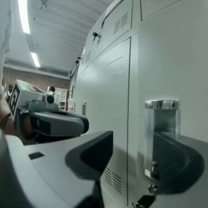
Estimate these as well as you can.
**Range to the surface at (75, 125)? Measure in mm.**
approximately 126 millimetres

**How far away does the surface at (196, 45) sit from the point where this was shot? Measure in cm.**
approximately 4.1 centimetres

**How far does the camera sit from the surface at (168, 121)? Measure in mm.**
approximately 77 millimetres

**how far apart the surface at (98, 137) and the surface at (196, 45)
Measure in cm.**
approximately 14.8 centimetres

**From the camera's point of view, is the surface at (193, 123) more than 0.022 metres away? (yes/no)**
yes

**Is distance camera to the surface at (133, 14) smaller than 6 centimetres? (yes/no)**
no

